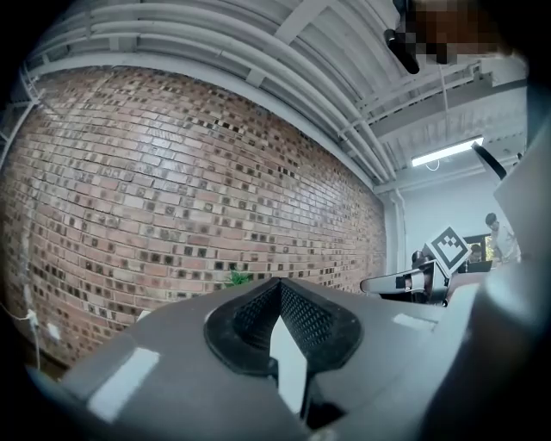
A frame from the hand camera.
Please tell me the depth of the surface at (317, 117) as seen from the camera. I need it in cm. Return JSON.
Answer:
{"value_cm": 151.5}
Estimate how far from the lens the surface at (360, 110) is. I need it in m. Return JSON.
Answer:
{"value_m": 1.162}
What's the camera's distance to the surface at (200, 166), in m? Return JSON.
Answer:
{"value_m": 0.651}
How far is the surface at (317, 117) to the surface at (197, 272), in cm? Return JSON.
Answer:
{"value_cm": 217.5}
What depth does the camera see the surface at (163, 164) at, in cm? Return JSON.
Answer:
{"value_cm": 53.5}
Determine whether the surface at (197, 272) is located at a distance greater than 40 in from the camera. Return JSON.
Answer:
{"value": false}
